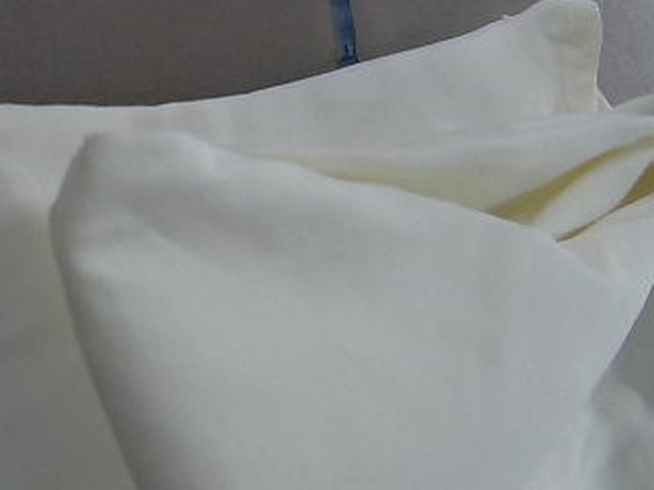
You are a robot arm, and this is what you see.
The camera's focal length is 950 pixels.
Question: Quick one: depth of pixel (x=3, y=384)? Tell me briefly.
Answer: It's about 0.181 m away.

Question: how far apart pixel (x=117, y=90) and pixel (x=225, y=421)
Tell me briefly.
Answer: Just about 0.089 m.

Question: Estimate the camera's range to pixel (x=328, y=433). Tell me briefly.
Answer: About 0.205 m from the camera.

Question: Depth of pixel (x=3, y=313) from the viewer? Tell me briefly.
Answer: It's 0.182 m away.

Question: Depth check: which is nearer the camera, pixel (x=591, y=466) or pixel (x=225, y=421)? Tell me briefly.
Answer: It looks like pixel (x=225, y=421) is nearer.

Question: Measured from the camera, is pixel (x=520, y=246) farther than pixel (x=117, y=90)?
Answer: yes

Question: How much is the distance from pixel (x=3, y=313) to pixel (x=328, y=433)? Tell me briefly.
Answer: Close to 0.073 m.

